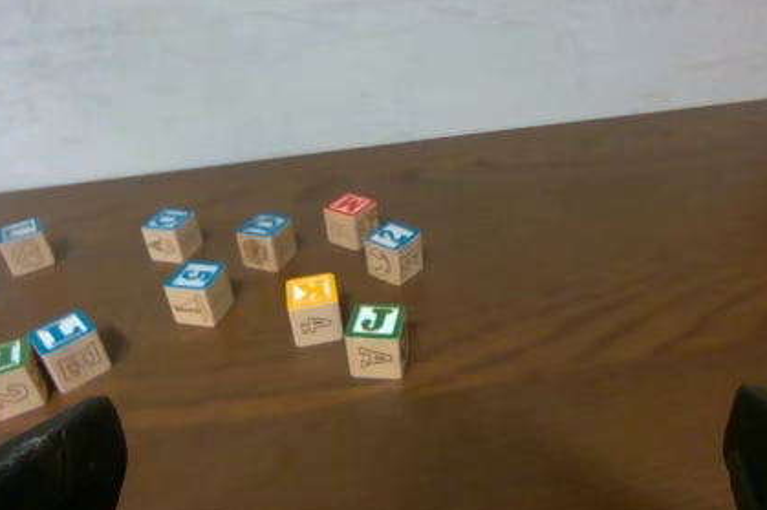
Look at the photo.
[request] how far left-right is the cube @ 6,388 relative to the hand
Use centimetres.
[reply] 22 cm to the left
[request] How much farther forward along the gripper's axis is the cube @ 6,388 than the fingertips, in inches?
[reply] approximately 7 in
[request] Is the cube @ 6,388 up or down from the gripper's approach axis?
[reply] down
